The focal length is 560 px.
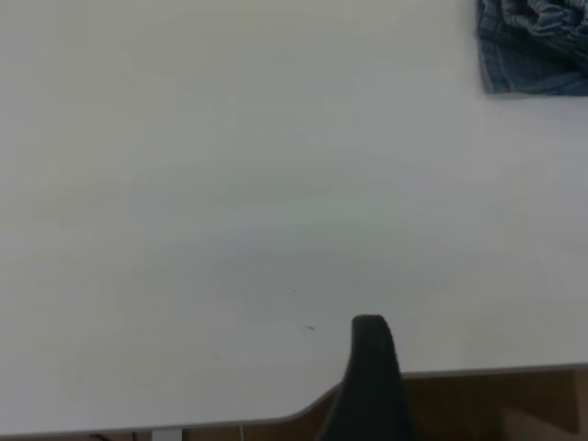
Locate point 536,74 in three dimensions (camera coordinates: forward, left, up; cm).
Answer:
(49.7, -20.6, 13.3)

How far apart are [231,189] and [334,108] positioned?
0.403 ft

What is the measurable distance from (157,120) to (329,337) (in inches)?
9.65

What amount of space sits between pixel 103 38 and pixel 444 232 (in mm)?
370

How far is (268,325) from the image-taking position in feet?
1.30

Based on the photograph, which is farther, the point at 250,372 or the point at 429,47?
the point at 429,47

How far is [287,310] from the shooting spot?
0.40 m

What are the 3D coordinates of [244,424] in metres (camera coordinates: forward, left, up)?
(0.362, 0.035, -0.127)

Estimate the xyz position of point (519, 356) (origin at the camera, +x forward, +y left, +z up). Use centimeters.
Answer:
(38.6, -14.9, -8.9)

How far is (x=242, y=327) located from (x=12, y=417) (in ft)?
0.51

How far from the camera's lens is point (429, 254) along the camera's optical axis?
0.42m

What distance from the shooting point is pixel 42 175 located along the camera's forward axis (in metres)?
0.46

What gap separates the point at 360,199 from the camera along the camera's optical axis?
17.76 inches

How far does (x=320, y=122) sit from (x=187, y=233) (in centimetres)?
15.4

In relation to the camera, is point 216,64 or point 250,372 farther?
point 216,64

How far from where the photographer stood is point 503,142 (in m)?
0.48

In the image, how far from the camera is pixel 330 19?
1.838 ft

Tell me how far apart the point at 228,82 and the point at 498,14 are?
10.11 inches

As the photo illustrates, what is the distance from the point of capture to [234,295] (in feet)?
1.34

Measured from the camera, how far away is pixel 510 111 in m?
0.50
